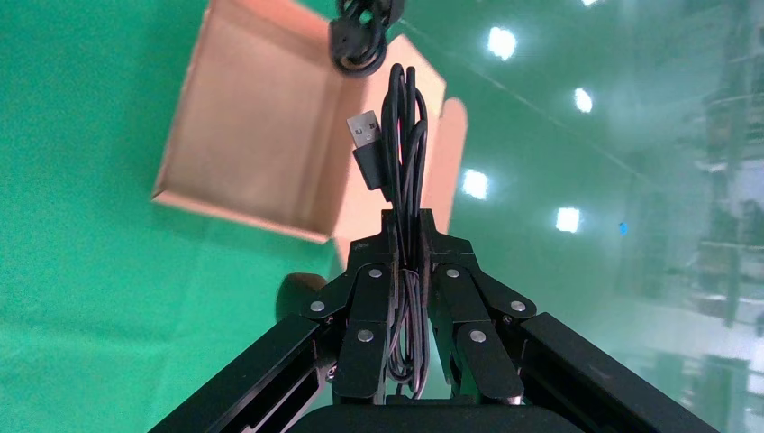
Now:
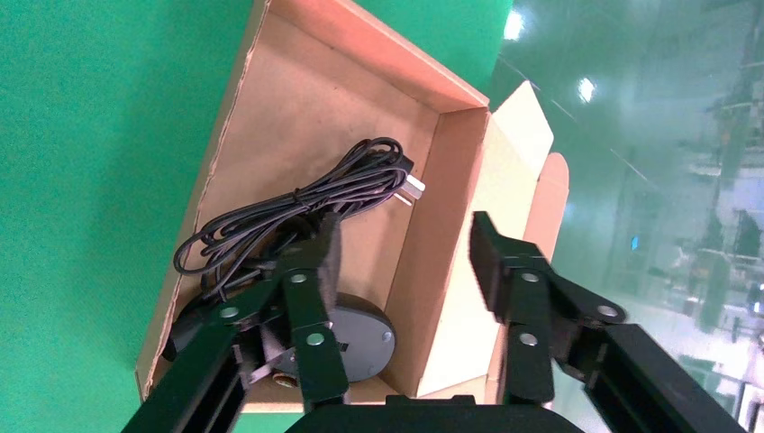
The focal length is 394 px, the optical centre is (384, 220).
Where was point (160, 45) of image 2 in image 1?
[161, 24]
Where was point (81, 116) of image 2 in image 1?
[121, 61]
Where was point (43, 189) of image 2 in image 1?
[103, 98]
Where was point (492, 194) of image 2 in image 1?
hidden
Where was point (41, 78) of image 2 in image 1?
[102, 41]
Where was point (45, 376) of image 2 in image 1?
[106, 200]
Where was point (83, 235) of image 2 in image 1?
[123, 124]
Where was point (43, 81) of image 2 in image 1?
[103, 42]
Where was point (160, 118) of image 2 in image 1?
[163, 63]
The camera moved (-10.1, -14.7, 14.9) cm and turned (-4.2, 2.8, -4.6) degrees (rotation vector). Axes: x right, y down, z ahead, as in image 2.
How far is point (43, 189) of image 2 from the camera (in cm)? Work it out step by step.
Same point in image 1: (103, 98)
Lens distortion: small
Without the rotation = (103, 98) rotated by (4.2, -2.8, 4.6) degrees = (77, 36)
Disparity in y = 36 - 189 = -153 px
Pixels from centre = 36 - 220 = -184 px
Depth = (focal length * move down - pixels from centre * move ahead) / disparity = (394 * (-14.7) - (-184) * 14.9) / (-153) = (-5791.8 - (-2741.6)) / (-153) = -3050.2 / (-153) = 19.9 cm
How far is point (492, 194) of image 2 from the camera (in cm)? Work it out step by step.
Same point in image 1: hidden, so can't triangulate
Depth by eye ~ 34.8 cm
